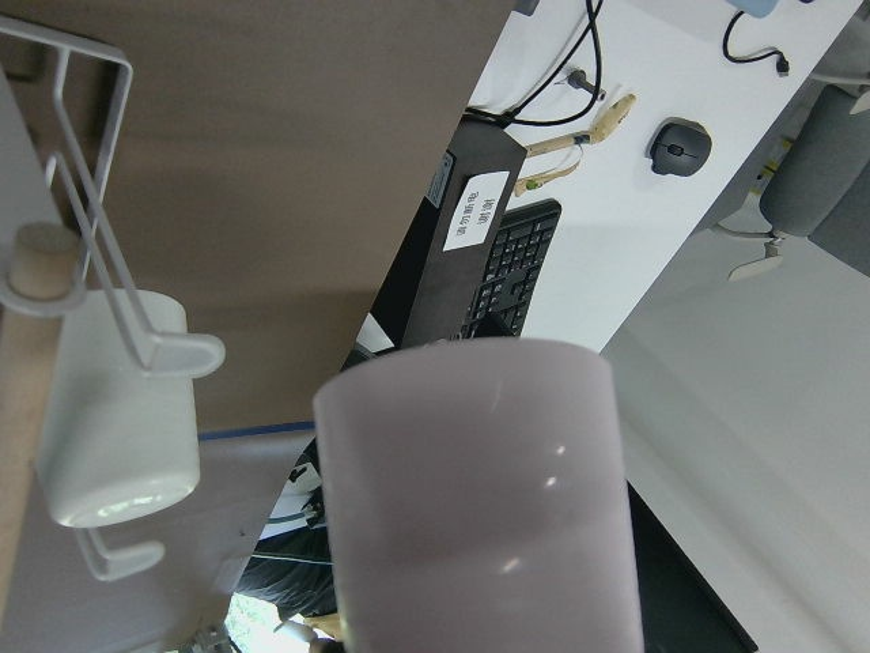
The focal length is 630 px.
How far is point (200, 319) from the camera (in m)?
0.424
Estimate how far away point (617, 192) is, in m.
0.811
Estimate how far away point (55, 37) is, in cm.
26.3
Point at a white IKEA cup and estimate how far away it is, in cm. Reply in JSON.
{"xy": [479, 520], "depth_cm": 11.2}
